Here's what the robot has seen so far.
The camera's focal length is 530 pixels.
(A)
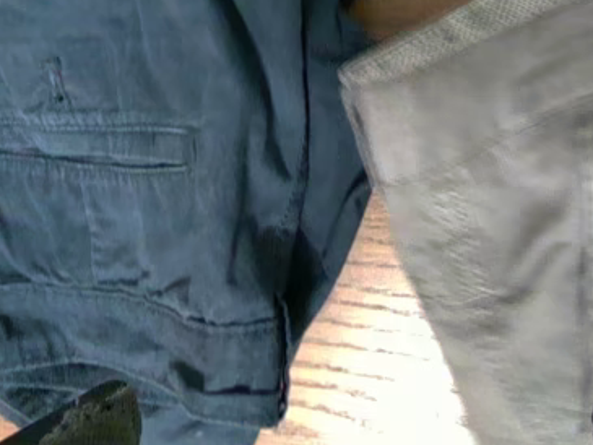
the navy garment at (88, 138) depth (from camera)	21.9cm.
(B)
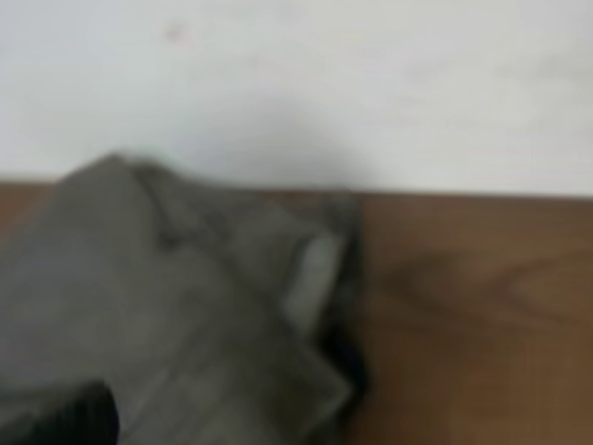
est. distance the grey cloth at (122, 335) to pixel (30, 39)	23.9cm.
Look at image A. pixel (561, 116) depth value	18.5cm.
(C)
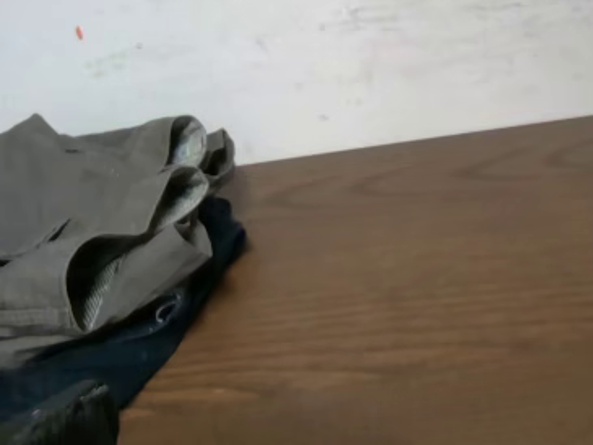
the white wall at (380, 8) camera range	54.6cm.
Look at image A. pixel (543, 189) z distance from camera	19.1cm.
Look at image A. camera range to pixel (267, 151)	18.1cm.
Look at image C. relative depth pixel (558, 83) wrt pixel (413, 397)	28.5cm.
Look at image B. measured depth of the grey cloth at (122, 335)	36.0cm.
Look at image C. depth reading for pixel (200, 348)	37.0cm.
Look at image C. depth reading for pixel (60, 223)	41.8cm.
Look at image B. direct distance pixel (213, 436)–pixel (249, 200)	16.2cm.
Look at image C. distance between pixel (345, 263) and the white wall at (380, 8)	28.9cm.
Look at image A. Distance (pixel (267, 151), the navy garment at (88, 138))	8.2cm.
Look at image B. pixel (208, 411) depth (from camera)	31.6cm.
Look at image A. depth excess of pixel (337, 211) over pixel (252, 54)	3.3cm.
